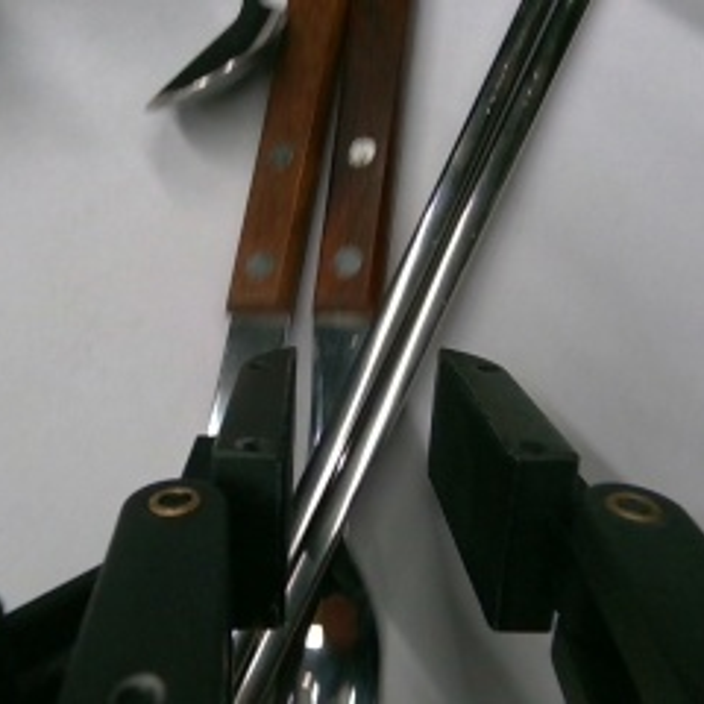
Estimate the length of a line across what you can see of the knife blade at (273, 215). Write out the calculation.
True size ≈ 1.4 cm
Edge pixels: (248, 210), (308, 223)
Size in pixels = √((308 - 248)² + (223 - 210)²) = 61 px
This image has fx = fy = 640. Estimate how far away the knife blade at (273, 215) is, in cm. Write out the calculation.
Depth = focal length · true size / size in pixels = 640 · 1.4 / 61 = 14.7 cm
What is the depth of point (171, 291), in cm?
14.5
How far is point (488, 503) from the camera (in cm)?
7.5
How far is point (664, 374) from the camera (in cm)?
11.5
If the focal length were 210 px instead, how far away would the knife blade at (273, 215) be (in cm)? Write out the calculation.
Depth = focal length · true size / size in pixels = 210 · 1.4 / 61 = 4.8 cm
